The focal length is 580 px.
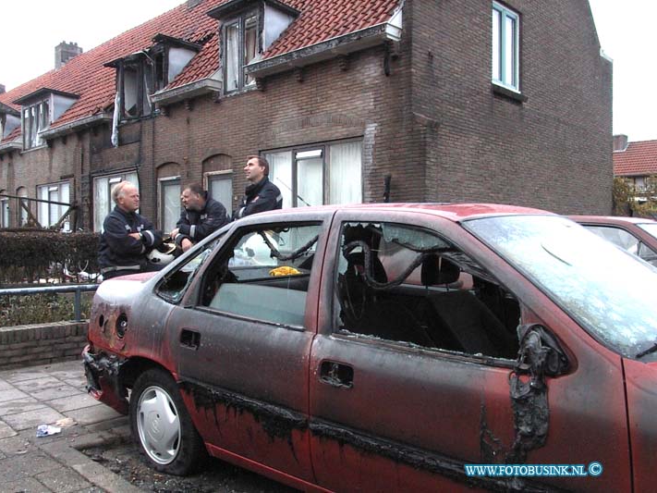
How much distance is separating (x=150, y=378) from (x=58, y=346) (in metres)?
3.30

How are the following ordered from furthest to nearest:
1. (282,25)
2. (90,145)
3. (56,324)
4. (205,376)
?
1. (90,145)
2. (282,25)
3. (56,324)
4. (205,376)

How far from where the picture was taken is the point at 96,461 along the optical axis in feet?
12.6

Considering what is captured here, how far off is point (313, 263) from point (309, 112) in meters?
8.42

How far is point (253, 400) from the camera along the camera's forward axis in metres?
2.99

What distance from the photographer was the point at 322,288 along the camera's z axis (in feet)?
9.41

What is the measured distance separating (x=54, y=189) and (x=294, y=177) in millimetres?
11293

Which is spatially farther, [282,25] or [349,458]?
[282,25]

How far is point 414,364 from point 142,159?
1397 cm

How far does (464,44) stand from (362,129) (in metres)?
2.65

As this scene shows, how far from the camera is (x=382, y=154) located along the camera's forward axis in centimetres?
995

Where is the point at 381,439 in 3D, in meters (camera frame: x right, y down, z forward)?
(0.22, 0.82, 2.45)

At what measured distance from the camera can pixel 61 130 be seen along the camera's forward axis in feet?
57.1

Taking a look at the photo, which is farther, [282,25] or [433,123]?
[282,25]

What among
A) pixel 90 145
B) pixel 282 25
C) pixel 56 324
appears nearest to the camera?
pixel 56 324

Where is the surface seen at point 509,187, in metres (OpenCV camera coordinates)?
(3.70, -1.21, 11.84)

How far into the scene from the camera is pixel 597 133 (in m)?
15.0

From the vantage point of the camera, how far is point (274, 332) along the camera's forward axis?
2.97 m

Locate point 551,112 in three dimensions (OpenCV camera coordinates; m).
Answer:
(5.06, -3.05, 13.20)

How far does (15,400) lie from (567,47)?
1363cm

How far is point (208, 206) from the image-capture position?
646 cm

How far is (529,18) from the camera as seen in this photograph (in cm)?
1260
